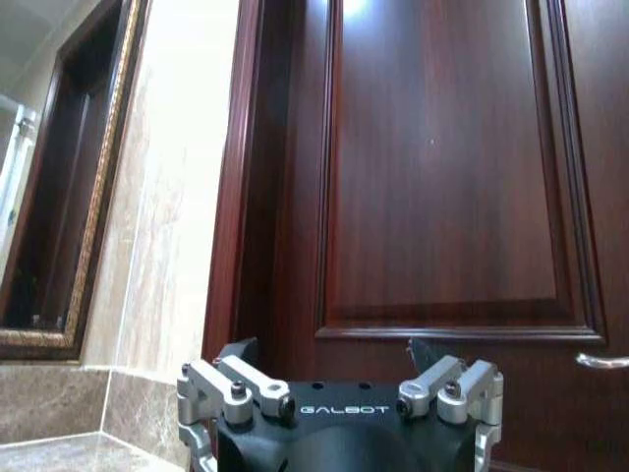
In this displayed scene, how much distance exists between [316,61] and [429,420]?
0.72m

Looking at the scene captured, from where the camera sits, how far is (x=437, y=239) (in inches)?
19.76

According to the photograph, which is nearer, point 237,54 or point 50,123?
point 237,54

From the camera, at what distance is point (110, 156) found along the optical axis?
2.598ft

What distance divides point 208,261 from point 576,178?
64.3 cm

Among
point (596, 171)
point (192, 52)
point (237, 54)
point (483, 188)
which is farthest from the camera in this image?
point (192, 52)

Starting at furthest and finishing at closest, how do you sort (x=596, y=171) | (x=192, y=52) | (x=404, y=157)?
(x=192, y=52) → (x=404, y=157) → (x=596, y=171)

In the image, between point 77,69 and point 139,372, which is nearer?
point 139,372

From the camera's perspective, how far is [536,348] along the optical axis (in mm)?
401

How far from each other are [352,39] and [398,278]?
16.33 inches

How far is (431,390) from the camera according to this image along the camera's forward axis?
0.400 ft

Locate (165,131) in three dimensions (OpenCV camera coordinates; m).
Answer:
(-0.439, -0.240, 0.923)

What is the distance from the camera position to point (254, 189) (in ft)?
2.14

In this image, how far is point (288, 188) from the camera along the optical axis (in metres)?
0.71

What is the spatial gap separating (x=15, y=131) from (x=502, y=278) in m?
2.35

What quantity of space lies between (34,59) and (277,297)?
2.14m

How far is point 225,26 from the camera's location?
2.752 feet

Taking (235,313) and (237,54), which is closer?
(235,313)

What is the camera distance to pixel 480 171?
487mm

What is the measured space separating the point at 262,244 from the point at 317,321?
167 millimetres

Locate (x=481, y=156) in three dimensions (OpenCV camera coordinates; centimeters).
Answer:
(25.4, -9.8, 49.0)

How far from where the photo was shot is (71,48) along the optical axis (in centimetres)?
147.0

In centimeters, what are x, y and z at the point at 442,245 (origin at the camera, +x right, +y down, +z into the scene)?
(19.6, 0.4, 49.5)
